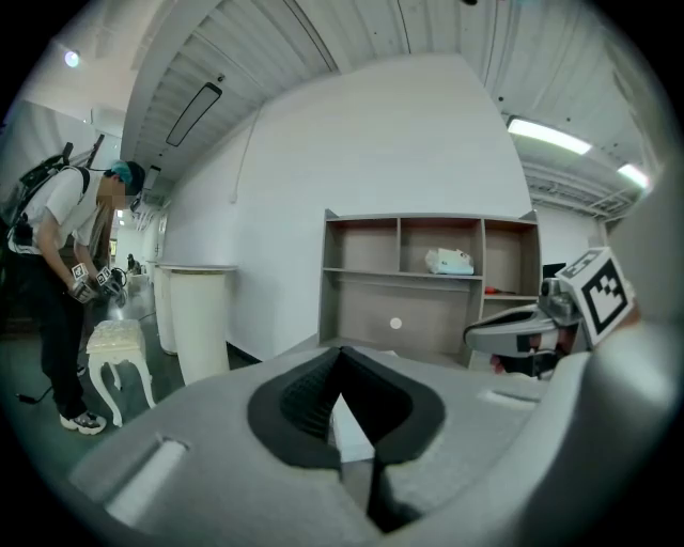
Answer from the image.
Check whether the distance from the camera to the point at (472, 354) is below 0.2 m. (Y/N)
N

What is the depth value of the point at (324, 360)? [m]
0.089 m

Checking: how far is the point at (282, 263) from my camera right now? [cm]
93.2 cm

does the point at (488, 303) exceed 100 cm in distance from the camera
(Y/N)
N

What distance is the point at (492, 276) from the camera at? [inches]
21.2 in

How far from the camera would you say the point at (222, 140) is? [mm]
1436 mm

